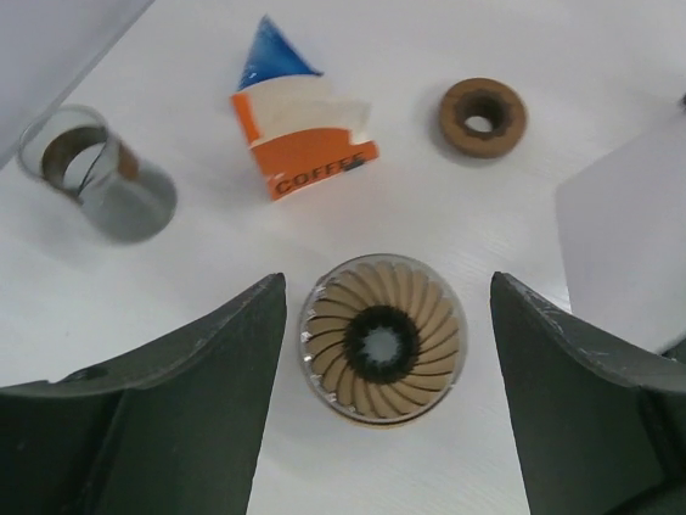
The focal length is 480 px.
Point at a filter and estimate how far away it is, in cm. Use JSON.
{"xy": [382, 323], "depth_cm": 37.3}
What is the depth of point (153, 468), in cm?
6.9
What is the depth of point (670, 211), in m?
0.20
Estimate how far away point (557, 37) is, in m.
0.60
